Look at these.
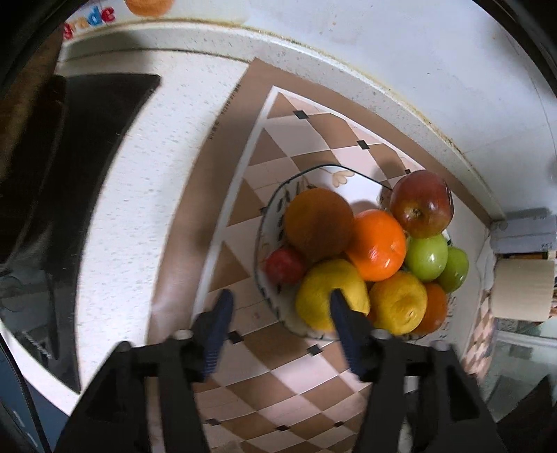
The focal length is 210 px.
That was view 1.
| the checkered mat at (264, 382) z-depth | 18 cm. |
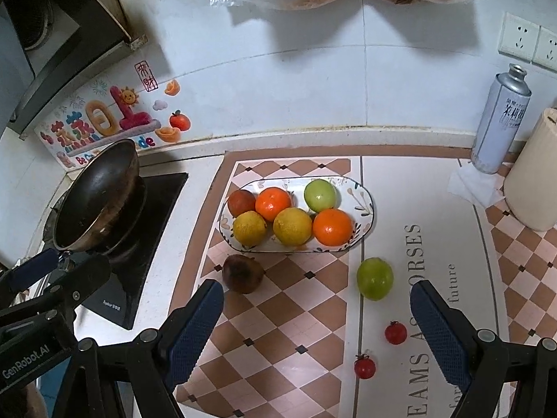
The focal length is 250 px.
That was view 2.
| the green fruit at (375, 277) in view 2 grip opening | 5 cm. |
